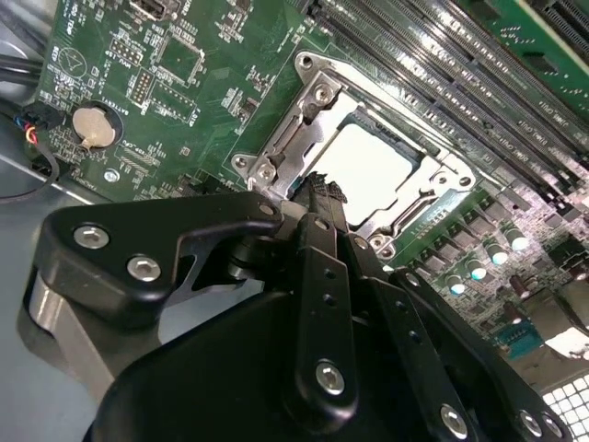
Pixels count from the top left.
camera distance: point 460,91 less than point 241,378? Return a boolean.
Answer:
false
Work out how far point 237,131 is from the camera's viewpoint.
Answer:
6.7 inches
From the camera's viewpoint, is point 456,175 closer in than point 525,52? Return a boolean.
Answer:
false
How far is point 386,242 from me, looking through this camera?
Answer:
7.6 inches
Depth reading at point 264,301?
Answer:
3.3 inches
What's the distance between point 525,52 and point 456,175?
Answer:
2.2 inches
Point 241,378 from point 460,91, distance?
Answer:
5.6 inches
